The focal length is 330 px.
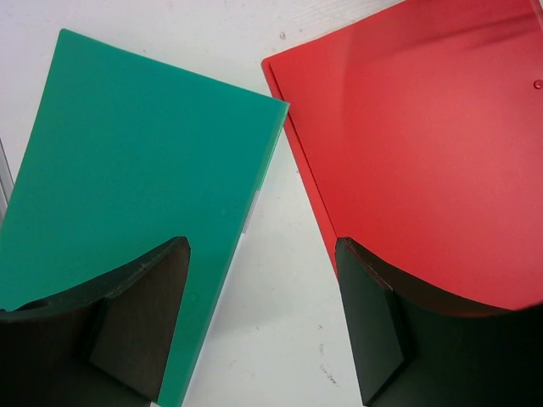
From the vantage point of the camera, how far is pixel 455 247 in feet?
0.99

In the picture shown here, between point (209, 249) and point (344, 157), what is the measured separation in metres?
0.15

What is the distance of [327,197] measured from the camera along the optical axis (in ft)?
1.03

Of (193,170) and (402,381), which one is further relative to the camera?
(193,170)

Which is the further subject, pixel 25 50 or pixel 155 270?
pixel 25 50

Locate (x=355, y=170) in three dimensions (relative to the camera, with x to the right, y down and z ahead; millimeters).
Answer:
(77, -36, 310)

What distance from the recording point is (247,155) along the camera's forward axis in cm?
30.4

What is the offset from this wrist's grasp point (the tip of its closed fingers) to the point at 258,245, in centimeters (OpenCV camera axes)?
(-0.9, 2.0, 17.6)

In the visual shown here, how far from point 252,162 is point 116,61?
0.17 meters

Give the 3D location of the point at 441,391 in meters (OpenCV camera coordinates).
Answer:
(0.032, 0.035, 0.062)

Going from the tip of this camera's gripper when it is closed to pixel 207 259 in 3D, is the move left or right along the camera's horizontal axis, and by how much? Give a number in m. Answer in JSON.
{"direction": "left", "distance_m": 0.056}

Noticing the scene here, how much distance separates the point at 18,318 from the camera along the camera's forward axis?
5.8 cm

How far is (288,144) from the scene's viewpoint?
31.8 centimetres

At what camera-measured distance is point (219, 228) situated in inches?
12.15

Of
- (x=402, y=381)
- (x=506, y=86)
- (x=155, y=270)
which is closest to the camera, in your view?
(x=402, y=381)

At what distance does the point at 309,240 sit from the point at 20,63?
342 millimetres

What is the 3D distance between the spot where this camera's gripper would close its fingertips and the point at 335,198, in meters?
0.18

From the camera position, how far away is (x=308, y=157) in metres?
0.31

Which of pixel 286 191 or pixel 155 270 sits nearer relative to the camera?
pixel 155 270

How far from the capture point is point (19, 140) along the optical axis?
336mm

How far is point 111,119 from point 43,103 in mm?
74

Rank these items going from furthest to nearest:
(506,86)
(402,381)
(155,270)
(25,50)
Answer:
(25,50) > (506,86) > (155,270) > (402,381)

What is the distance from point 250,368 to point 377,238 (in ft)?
0.59

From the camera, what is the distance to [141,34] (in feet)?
1.06

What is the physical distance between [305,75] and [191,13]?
0.420 ft

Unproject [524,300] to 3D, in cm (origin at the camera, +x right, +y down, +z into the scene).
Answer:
(22.8, 8.4, 29.8)

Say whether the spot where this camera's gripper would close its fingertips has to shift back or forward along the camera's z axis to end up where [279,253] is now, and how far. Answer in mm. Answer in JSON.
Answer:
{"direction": "forward", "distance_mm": 175}
